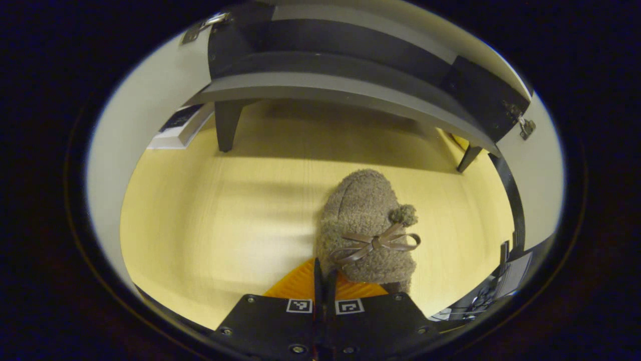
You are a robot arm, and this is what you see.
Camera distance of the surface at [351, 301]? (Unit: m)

0.065 meters

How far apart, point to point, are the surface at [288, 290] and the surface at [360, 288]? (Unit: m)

0.048 meters

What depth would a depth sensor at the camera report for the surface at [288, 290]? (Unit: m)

0.081 meters

